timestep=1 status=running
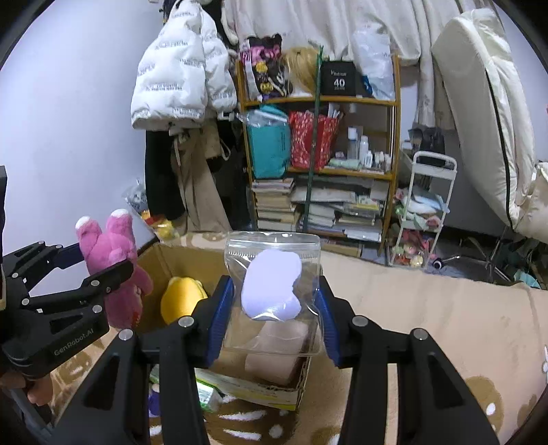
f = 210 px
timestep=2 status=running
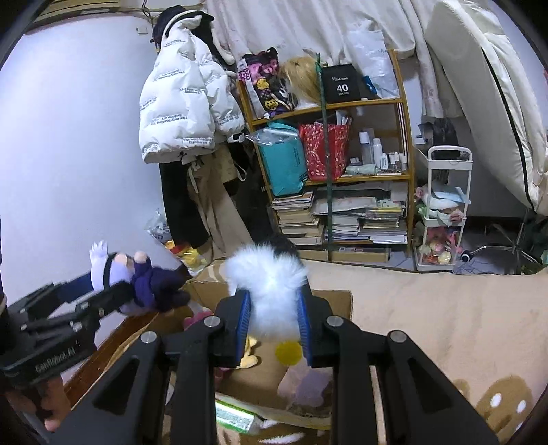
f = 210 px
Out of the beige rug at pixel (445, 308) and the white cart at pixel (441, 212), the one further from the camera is the white cart.
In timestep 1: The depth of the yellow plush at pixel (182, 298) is 26.0 cm.
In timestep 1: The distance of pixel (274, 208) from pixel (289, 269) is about 94.2 cm.
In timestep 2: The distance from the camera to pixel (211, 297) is 29.7 cm.
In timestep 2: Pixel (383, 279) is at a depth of 35.4 cm.
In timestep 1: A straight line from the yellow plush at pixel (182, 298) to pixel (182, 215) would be 84.3 cm long.
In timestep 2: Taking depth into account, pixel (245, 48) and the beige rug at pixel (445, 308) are 130.6 cm apart.
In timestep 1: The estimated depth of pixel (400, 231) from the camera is 74.7 cm.
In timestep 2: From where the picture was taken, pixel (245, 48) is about 82.0 cm away.
